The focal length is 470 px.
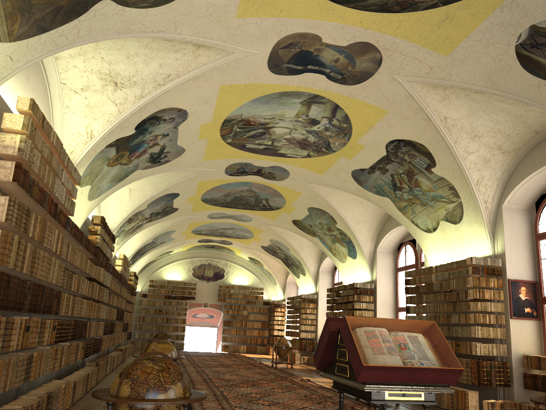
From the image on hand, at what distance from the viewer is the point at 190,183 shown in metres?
18.3

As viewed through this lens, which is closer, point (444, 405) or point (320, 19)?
point (320, 19)

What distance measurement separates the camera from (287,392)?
13.5 metres

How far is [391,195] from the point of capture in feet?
51.3

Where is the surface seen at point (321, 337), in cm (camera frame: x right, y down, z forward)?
(69, 189, 672)

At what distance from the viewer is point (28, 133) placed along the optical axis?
6736 millimetres

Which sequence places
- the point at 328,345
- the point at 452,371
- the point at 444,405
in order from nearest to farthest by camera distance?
1. the point at 452,371
2. the point at 328,345
3. the point at 444,405

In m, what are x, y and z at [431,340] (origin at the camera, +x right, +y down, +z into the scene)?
(1.96, 1.67, 5.81)

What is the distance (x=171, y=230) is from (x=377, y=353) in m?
22.1

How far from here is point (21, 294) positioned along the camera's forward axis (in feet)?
23.2

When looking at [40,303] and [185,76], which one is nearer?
[40,303]

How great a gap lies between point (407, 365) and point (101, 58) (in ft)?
25.9

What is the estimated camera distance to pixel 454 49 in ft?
30.2

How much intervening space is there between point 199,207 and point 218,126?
9.75 metres

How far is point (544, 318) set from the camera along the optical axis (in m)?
11.8

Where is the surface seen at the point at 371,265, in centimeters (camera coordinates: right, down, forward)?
(419, 258, 2021)

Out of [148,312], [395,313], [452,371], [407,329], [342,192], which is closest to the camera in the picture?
[452,371]

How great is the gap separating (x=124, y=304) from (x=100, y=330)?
27.4ft

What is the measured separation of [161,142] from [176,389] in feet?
30.0

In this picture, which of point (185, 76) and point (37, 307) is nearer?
point (37, 307)

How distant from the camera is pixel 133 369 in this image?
5189 millimetres

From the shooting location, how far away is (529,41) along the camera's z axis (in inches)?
330

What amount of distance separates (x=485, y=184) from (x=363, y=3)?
20.9ft
